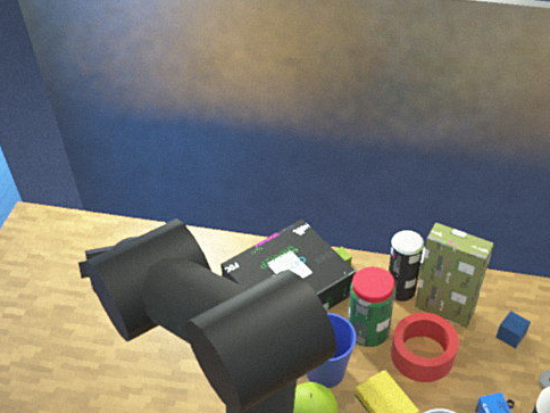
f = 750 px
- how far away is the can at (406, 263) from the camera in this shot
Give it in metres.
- Close to 1.23 metres.
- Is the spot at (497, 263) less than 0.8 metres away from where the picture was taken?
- no
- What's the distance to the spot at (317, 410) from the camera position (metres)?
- That's 1.09 metres.
